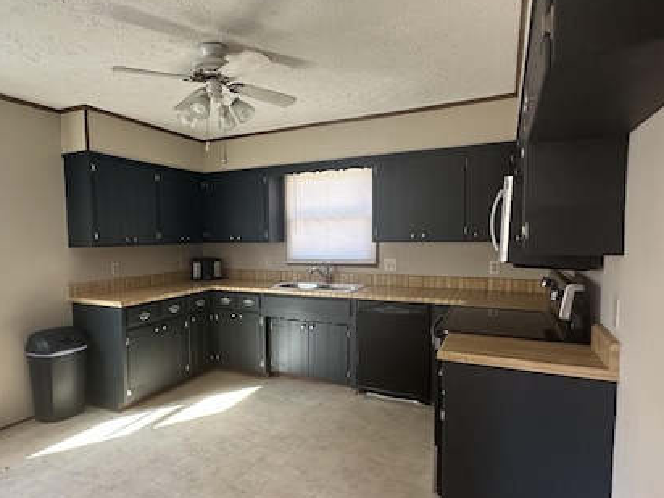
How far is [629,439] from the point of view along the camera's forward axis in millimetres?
1561

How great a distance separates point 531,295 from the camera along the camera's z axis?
146 inches

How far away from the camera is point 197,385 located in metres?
4.03

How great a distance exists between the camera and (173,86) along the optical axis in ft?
9.76

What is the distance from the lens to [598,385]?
69.5 inches

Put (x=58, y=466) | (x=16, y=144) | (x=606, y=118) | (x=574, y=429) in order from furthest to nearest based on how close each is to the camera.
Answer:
1. (x=16, y=144)
2. (x=58, y=466)
3. (x=574, y=429)
4. (x=606, y=118)

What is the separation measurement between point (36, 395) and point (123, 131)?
93.6 inches

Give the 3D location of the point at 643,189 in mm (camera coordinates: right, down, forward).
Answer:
(1017, -194, 1504)

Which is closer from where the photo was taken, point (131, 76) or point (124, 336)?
point (131, 76)

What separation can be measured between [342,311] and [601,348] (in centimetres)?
228

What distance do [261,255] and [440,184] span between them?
7.04ft

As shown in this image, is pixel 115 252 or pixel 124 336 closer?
pixel 124 336

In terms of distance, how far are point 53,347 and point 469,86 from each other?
3.81m

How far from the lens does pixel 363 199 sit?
14.3 feet

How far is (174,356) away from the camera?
388 cm

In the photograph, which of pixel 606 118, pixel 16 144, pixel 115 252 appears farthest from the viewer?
pixel 115 252

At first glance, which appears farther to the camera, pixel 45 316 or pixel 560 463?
pixel 45 316

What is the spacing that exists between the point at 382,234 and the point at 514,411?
7.80 feet

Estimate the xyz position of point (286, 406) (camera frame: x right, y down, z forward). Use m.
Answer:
(-0.41, 1.35, 3.53)

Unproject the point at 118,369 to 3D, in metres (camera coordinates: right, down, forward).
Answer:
(-1.81, 1.02, 3.33)

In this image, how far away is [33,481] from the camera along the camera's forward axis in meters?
2.35

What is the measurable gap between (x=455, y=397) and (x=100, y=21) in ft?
8.15

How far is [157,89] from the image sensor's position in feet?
9.94
